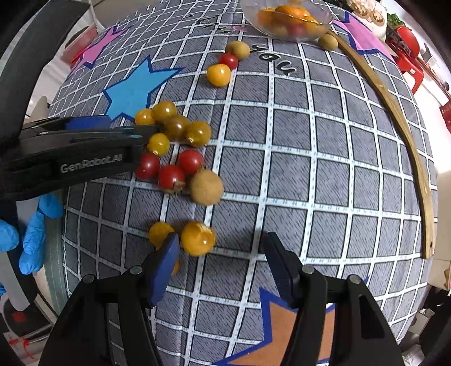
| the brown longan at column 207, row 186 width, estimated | 0.024 meters |
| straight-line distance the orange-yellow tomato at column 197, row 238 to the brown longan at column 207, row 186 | 0.035 meters |
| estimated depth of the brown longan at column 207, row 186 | 0.115 meters |
